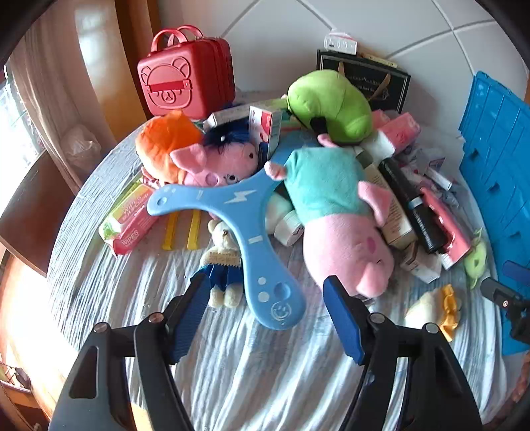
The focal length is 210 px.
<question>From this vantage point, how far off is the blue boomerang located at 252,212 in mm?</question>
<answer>233 mm.</answer>
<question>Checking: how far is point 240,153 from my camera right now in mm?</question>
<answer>256 mm.</answer>
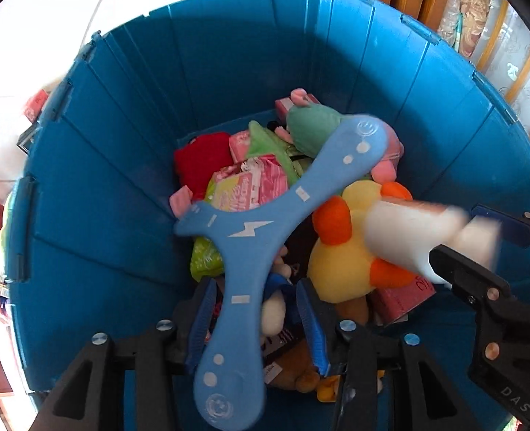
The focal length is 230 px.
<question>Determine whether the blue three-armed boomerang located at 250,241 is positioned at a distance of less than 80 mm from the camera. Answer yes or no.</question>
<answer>No.</answer>
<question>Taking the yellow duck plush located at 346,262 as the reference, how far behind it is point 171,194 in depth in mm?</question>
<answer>119 mm.</answer>
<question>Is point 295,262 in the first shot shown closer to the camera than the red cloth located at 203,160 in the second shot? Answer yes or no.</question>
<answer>Yes.</answer>
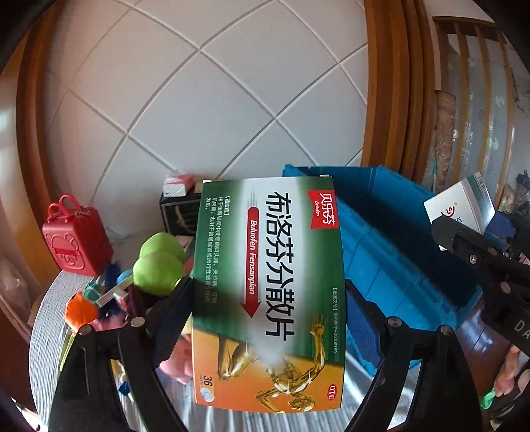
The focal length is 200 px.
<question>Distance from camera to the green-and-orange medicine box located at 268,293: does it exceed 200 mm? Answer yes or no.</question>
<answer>No.</answer>
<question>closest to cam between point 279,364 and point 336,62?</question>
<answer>Point 279,364.</answer>
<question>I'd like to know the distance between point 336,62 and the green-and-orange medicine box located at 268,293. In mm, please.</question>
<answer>989 mm.</answer>
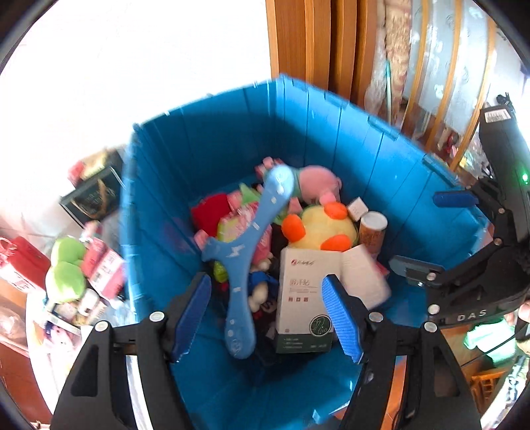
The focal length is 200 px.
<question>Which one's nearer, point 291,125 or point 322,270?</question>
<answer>Point 322,270.</answer>
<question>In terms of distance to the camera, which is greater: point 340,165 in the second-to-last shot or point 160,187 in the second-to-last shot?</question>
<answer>Point 340,165 in the second-to-last shot.</answer>
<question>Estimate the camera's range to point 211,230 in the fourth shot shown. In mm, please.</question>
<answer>440 mm.</answer>
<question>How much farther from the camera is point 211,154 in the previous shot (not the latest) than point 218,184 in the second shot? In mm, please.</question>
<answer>464 mm.</answer>
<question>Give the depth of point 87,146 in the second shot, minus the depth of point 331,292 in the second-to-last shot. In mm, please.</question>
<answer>40 mm.</answer>
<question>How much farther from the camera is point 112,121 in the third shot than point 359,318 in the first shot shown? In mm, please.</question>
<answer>464 mm.</answer>
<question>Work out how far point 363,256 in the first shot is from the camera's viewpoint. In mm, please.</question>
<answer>165 mm.</answer>
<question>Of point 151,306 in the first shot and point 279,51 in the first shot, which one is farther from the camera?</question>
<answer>Point 279,51 in the first shot.</answer>
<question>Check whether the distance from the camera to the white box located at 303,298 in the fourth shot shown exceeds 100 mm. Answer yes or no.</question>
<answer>Yes.</answer>
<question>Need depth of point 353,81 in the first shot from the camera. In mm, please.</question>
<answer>443 mm.</answer>
